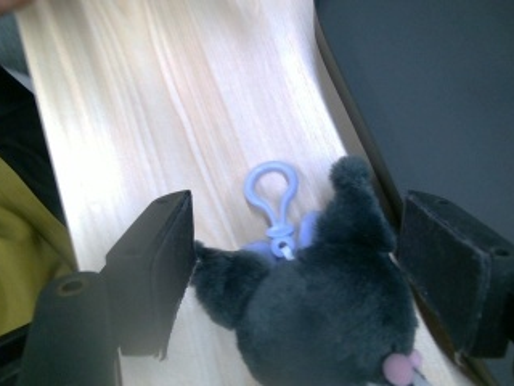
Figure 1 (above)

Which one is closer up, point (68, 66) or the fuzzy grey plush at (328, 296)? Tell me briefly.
The fuzzy grey plush at (328, 296), it seems.
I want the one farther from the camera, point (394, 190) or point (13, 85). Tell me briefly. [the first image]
Probably point (13, 85).
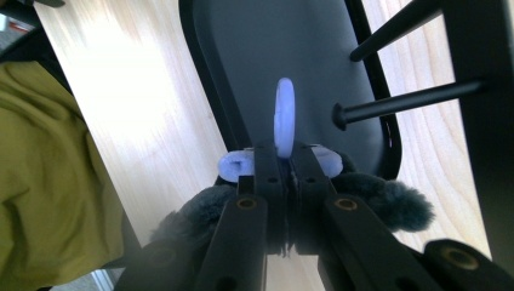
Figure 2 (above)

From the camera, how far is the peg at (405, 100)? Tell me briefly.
Looks like 8.3 cm.
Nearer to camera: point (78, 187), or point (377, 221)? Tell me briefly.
The closer one is point (377, 221).
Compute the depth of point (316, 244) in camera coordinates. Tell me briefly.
Its depth is about 7.9 cm.
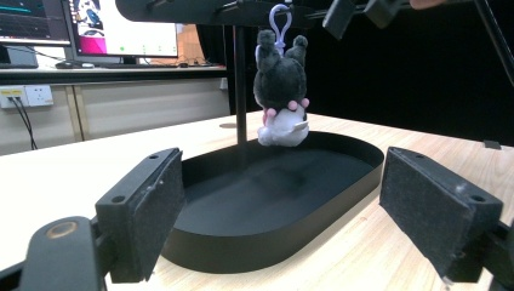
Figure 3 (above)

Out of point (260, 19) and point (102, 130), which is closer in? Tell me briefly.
Point (260, 19), I think.
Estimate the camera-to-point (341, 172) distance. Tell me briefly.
I'd say 33.1 cm.
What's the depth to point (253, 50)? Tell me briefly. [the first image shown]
19.7 cm from the camera.
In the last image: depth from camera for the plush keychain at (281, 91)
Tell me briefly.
I'd estimate 28.4 cm.
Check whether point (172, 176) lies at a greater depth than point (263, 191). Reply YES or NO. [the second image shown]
YES
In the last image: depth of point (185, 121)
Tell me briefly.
It's 150.9 cm away.
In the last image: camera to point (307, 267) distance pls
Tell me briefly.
Somewhere near 18.1 cm.
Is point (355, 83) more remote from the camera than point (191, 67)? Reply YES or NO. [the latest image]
NO
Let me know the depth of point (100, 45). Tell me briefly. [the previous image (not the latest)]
About 29.1 cm from the camera.
